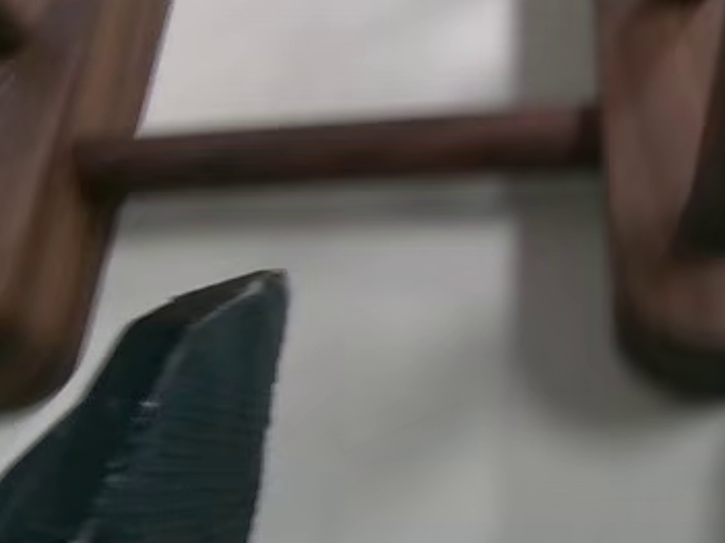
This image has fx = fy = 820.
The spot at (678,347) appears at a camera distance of 83 millimetres.
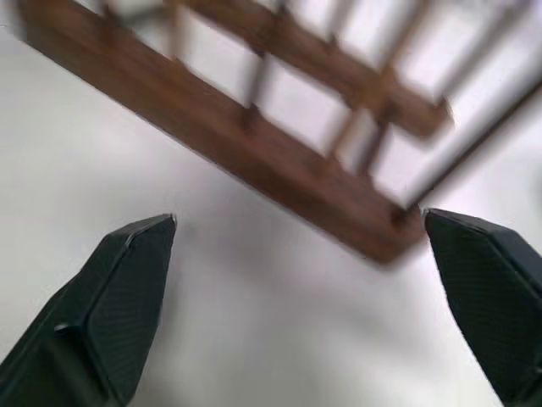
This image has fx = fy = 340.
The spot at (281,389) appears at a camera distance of 103 millimetres.
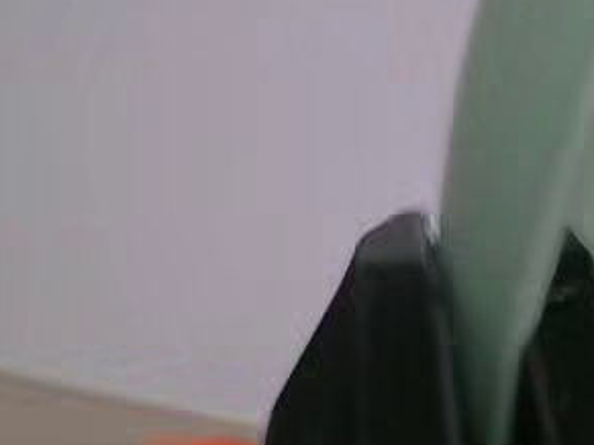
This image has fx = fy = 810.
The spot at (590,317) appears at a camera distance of 64 millimetres.
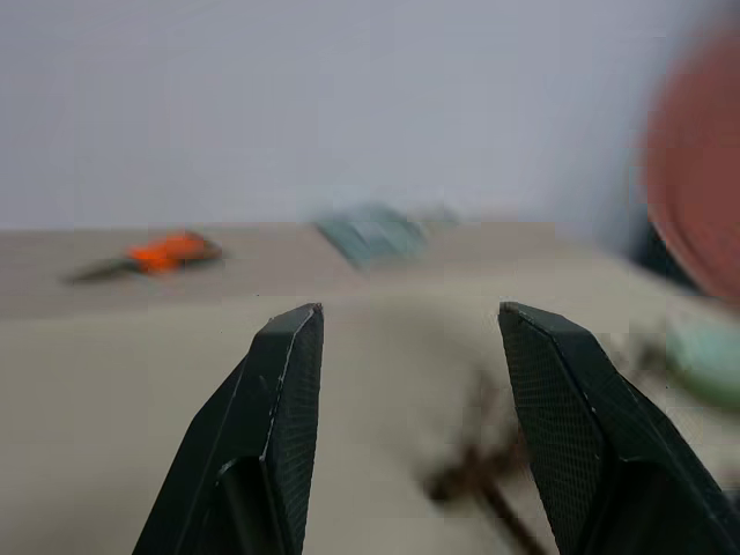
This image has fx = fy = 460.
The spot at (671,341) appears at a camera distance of 547 millimetres.
